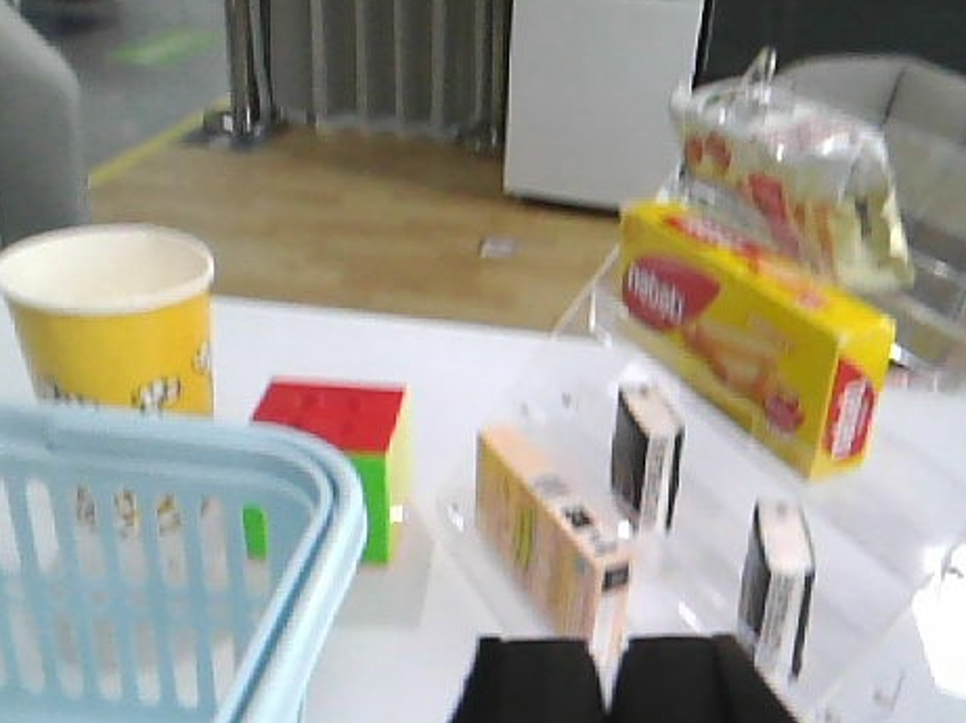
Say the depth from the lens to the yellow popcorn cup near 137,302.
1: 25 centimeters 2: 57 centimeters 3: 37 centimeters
2: 57 centimeters
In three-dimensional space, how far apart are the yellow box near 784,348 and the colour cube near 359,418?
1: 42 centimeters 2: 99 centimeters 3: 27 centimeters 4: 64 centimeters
3: 27 centimeters
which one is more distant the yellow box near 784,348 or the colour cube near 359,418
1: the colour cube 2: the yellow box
1: the colour cube
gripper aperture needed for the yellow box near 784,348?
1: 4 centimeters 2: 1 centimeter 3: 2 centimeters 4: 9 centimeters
4: 9 centimeters
